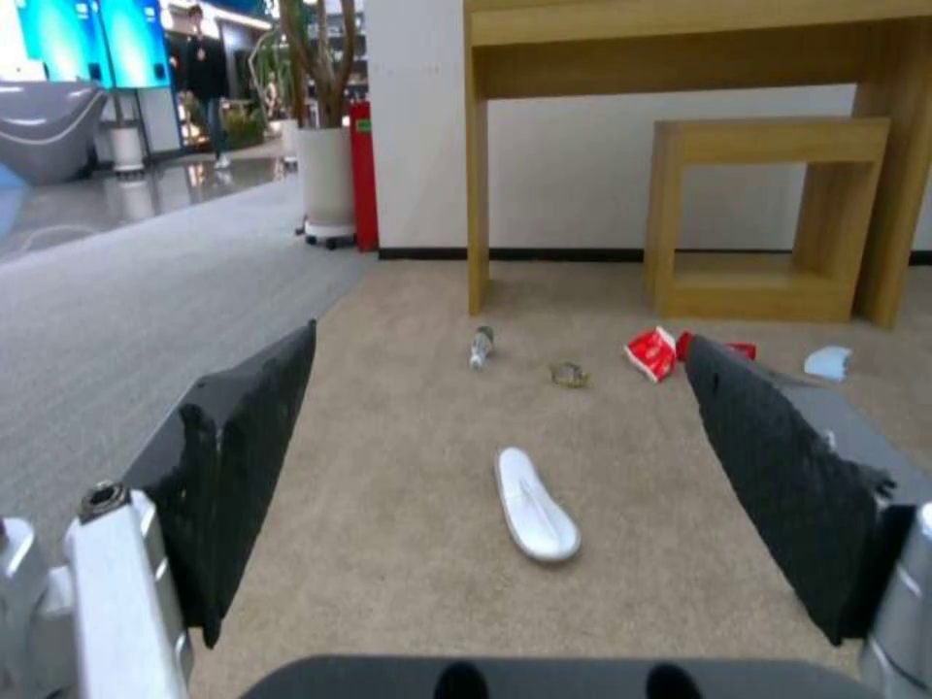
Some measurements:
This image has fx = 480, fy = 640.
Teleop here, how wide is the slipper so I can set the jaws, in mm? Roughly is fine. Digits only.
Answer: 87
Give me a length estimate for the slipper. Give it in mm. Roughly is fine. Digits only.
Answer: 211
Work out how far the slipper is from the camera's viewpoint. Give it in mm. Roughly is fine. Digits only.
Answer: 774
